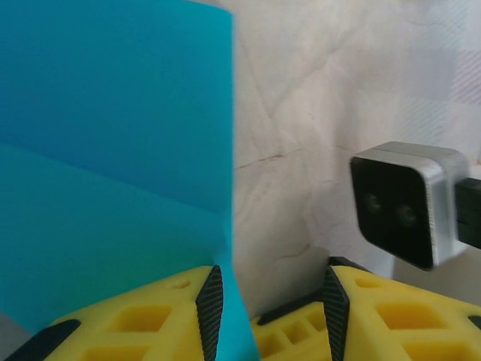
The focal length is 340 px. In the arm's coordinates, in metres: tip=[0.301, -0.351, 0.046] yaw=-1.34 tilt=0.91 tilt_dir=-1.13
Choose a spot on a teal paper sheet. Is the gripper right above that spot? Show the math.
Teal paper sheet: at (117, 74)
Going straight down, the gripper lands at: (225, 260)
Error right in the image ≈ -0.026 m
Error up in the image ≈ 0.057 m
Image right, in the arm's axes = (cos(yaw), sin(yaw)) = (cos(-1.34), sin(-1.34)) = (0.229, -0.973)
Image up, in the arm's axes = (-sin(yaw), cos(yaw)) = (0.973, 0.229)
Move = error right * image right + error up * image up = -0.026 * (0.229, -0.973) + 0.057 * (0.973, 0.229) = (0.050, 0.038) m
Goal = tip + move = (0.301, -0.351) + (0.050, 0.038) = (0.351, -0.313) m
Length of the move = sqrt(0.050^2 + 0.038^2) = 0.063 m
Lined up (within 0.02 m)? 0.063 >= 0.02, so no
